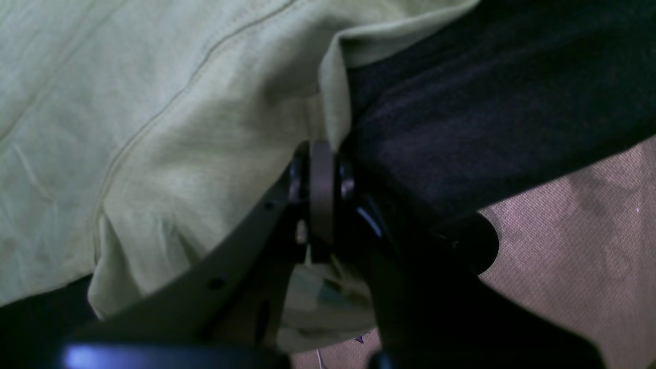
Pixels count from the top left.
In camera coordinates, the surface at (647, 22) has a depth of eight centimetres.
